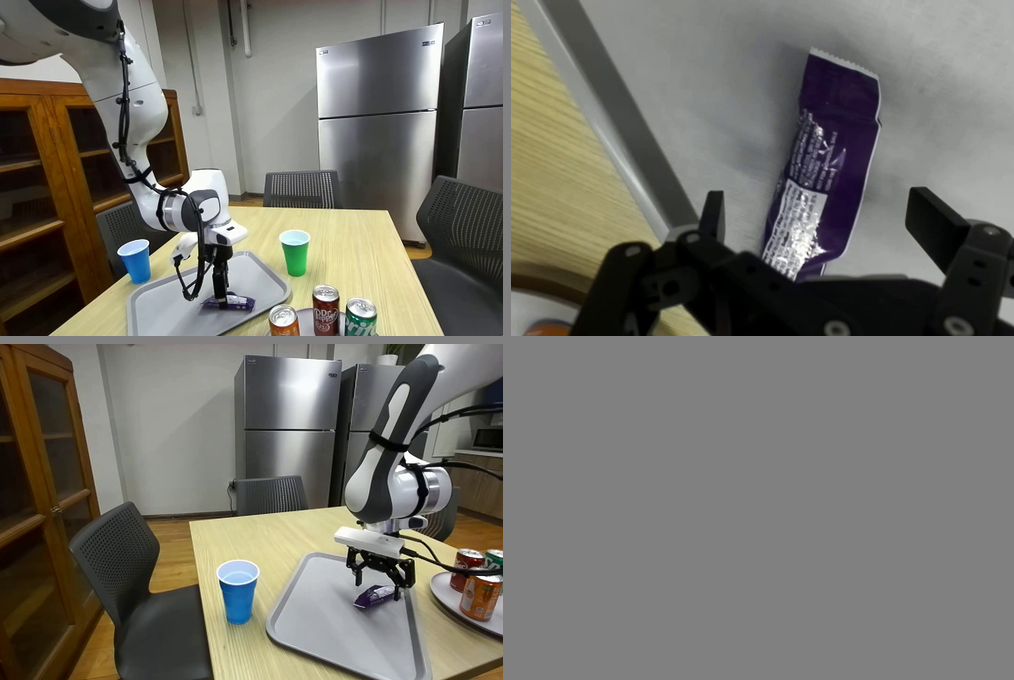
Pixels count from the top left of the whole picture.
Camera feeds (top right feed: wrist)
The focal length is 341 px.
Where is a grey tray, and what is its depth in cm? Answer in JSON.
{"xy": [953, 106], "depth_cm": 16.5}
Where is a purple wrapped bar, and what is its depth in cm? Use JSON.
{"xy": [847, 148], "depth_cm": 15.4}
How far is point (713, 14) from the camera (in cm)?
16.1
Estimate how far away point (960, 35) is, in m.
0.155
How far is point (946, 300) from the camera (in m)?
0.078
